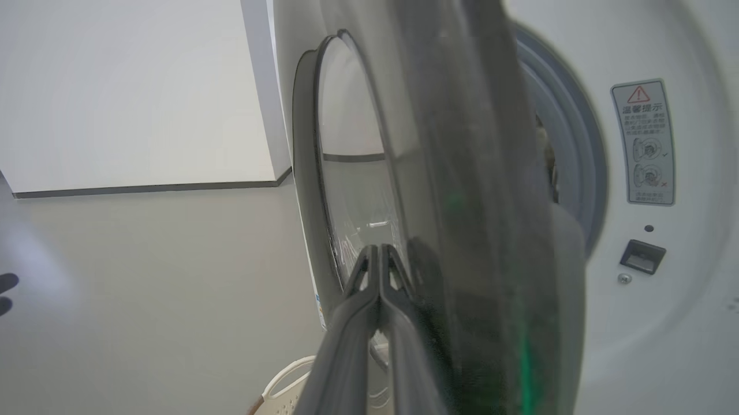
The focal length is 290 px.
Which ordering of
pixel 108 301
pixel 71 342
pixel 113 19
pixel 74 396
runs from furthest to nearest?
1. pixel 113 19
2. pixel 108 301
3. pixel 71 342
4. pixel 74 396

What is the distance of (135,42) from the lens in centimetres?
112.4

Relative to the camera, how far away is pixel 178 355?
61.7 cm

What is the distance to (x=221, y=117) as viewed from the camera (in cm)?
127.4

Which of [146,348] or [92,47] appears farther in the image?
[92,47]

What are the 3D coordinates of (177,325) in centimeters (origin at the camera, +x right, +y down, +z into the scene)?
(-47.8, 29.8, 69.3)

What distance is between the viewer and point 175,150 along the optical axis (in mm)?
1350

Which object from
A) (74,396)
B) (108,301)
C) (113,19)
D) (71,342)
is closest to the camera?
(74,396)

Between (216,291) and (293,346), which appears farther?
(216,291)

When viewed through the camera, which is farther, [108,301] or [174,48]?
[174,48]

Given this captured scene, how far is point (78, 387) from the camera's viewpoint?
54.9cm

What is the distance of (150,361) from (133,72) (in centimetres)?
121.1

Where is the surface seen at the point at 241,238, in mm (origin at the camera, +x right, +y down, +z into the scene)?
(-475, 119, 1047)

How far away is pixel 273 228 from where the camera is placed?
1105 mm

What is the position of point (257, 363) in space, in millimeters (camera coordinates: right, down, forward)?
(-237, 335, 596)

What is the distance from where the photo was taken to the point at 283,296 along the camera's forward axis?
2.515ft

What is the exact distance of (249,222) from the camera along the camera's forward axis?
115.7 centimetres

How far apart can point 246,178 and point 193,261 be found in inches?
23.21

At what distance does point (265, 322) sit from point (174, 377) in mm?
205

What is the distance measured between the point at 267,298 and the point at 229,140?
0.88 metres

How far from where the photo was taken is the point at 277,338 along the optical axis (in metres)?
0.65

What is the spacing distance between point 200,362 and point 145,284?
400 millimetres

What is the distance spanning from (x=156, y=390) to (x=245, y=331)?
195mm
